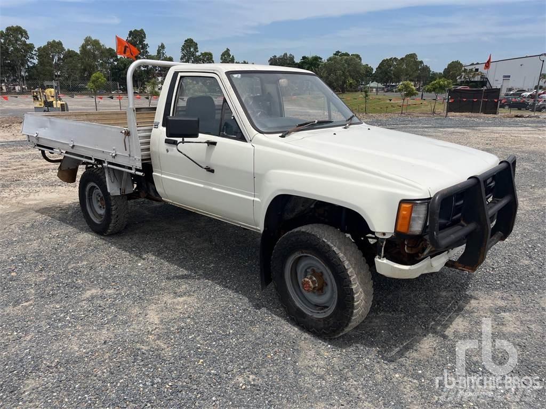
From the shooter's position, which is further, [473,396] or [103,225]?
[103,225]

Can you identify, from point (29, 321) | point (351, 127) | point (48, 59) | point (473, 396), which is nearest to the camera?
point (473, 396)

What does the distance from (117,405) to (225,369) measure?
0.75 meters

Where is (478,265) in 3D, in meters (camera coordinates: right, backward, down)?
(1.56, -3.19, 0.46)

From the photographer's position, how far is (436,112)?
27.3m

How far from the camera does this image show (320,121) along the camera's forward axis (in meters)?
4.18

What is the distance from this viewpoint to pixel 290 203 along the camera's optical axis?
372cm

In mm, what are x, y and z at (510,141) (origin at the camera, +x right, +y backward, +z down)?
(8033, -14242, -2142)

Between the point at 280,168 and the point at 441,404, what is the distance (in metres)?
2.05

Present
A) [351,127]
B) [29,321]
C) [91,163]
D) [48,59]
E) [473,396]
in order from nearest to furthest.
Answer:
1. [473,396]
2. [29,321]
3. [351,127]
4. [91,163]
5. [48,59]

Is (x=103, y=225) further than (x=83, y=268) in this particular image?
Yes

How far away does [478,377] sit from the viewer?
2965 millimetres

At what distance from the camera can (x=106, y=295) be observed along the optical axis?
412 cm

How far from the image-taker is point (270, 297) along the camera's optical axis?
4.08 m

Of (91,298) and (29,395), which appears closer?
(29,395)

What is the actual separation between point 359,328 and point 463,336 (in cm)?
84

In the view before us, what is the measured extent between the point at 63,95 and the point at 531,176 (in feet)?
151

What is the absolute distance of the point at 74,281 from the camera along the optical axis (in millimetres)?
4391

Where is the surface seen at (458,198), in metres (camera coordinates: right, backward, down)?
(1.38, -3.14, -0.04)

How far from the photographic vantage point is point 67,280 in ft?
14.5

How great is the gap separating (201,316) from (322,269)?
121 centimetres

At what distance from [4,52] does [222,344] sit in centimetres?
8281

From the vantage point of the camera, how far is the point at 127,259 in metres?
4.95
